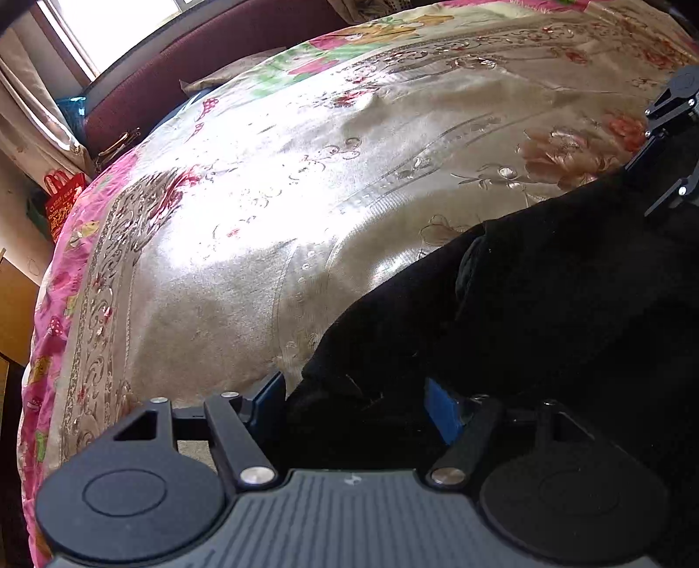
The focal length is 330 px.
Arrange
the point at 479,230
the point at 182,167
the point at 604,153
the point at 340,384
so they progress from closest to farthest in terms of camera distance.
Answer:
1. the point at 340,384
2. the point at 479,230
3. the point at 604,153
4. the point at 182,167

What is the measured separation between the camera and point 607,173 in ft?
0.641

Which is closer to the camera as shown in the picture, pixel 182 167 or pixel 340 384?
pixel 340 384

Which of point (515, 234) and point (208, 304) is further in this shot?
point (208, 304)

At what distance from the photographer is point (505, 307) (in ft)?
0.450

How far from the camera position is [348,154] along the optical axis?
0.295 metres

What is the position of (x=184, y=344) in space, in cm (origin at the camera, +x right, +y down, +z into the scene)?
(-12.0, 2.9, 21.1)

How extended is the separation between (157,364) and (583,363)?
0.881 feet

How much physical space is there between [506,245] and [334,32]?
3.158 ft

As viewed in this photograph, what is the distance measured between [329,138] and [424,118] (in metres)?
0.105

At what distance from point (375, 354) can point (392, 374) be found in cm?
1.2

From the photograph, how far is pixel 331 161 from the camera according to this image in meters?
0.295

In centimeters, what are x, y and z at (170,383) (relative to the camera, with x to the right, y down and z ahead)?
(-12.8, 5.7, 20.1)

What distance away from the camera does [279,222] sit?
0.826ft

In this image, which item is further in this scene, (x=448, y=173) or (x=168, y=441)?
(x=448, y=173)

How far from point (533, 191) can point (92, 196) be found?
0.960 m

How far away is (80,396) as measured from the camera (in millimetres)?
263

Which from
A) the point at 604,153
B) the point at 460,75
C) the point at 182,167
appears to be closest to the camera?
the point at 604,153

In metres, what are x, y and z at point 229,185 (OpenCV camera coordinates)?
(-0.134, -0.129, 0.324)

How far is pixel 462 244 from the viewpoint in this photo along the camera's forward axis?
16.1cm

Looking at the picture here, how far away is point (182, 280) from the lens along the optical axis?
24.3 cm

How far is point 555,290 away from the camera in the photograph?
135 mm

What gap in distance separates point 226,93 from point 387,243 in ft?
2.487
